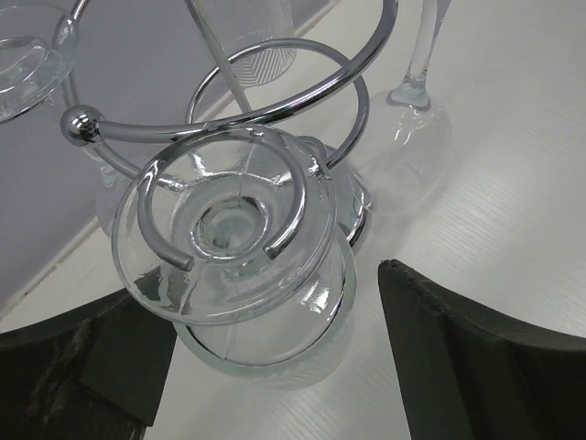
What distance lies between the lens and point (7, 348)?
6.1 centimetres

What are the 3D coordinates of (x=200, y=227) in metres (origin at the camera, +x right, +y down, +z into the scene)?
(-0.025, 0.001, 0.092)

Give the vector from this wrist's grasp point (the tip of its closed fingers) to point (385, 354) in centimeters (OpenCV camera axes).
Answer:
(8.4, 9.2, 15.7)

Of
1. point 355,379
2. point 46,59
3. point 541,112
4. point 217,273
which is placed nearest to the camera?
point 217,273

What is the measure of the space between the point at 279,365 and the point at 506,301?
10.44 inches

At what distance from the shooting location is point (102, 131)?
112 mm

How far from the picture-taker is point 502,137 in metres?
0.360

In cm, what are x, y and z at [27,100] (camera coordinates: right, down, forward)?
(-10.9, -5.1, 14.4)

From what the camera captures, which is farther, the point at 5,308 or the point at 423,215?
the point at 5,308

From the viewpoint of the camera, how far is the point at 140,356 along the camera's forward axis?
4.15 inches

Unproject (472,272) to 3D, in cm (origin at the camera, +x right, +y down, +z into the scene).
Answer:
(15.8, 4.3, 31.8)

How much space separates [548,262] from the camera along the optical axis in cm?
30.9

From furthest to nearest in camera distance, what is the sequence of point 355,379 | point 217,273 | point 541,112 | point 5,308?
point 5,308 → point 541,112 → point 355,379 → point 217,273

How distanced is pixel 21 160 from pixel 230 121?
31.9 cm

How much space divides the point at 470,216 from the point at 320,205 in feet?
0.963

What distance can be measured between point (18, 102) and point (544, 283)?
37.7 cm

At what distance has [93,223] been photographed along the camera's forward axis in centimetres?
41.2

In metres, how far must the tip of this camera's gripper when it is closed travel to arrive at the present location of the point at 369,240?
0.211

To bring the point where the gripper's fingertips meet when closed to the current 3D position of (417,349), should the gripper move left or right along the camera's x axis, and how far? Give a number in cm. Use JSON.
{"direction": "right", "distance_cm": 4.2}

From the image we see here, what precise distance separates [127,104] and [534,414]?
40.5cm

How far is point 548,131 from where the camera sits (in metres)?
0.354

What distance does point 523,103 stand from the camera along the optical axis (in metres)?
0.369

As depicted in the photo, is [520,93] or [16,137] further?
[520,93]

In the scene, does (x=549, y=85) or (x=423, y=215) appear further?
(x=549, y=85)

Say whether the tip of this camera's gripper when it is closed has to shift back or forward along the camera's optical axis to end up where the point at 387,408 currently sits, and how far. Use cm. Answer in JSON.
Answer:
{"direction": "forward", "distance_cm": 14.2}

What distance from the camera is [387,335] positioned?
12.24 inches

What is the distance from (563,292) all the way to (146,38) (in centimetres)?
43.7
